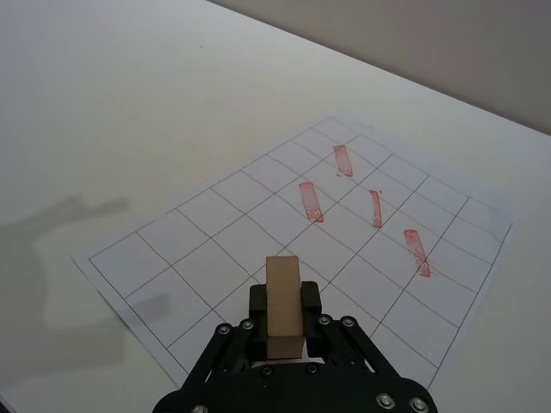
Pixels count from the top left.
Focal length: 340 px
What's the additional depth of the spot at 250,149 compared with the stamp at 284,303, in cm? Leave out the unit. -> 14.3
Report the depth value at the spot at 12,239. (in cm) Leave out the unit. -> 22.9
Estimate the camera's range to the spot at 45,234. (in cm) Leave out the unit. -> 23.3
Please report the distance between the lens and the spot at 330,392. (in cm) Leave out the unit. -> 10.1
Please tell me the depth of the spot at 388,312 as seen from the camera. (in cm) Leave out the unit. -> 21.6
